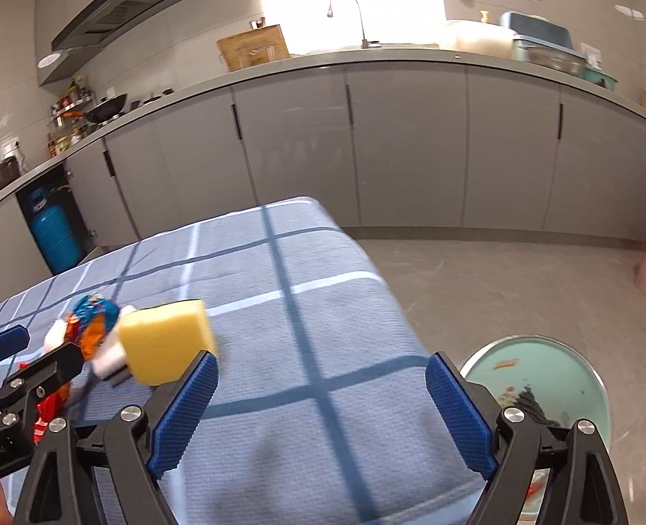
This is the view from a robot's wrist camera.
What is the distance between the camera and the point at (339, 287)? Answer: About 256 mm
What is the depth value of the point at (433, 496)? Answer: About 104 mm
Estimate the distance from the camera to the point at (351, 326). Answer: About 217 mm
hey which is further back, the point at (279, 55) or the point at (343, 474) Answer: The point at (279, 55)
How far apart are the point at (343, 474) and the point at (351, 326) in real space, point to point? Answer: About 112 mm
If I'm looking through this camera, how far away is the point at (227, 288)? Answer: About 277 mm
